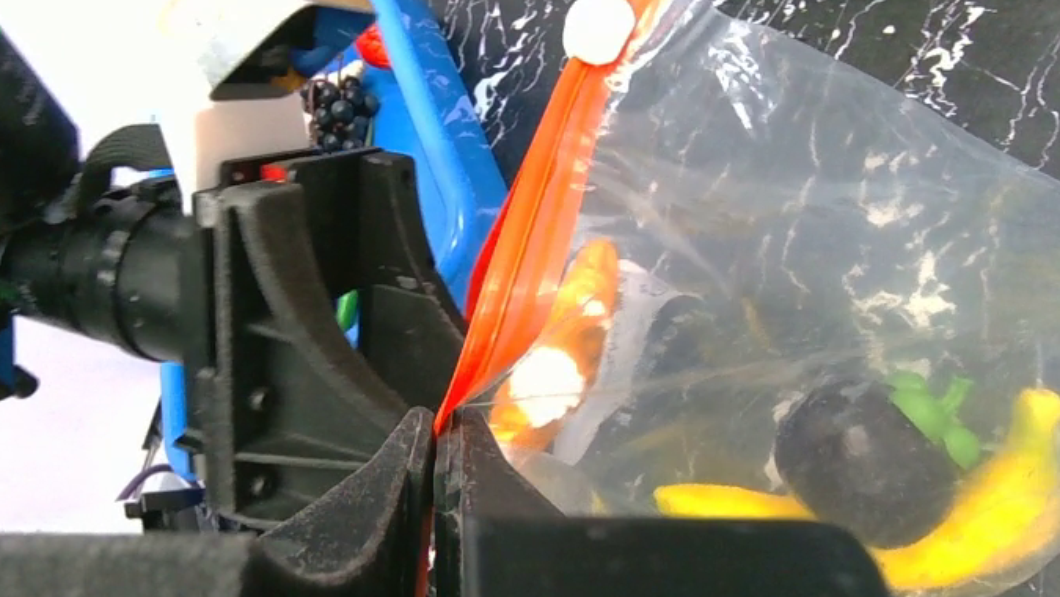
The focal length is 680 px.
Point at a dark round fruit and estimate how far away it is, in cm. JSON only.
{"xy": [861, 467], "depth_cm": 30.4}
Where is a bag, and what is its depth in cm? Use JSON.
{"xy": [870, 393], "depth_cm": 31.3}
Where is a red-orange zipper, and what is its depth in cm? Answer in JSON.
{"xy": [523, 255], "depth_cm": 13.4}
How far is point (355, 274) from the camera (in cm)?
24.0
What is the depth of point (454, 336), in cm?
23.5
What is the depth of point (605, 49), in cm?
14.4
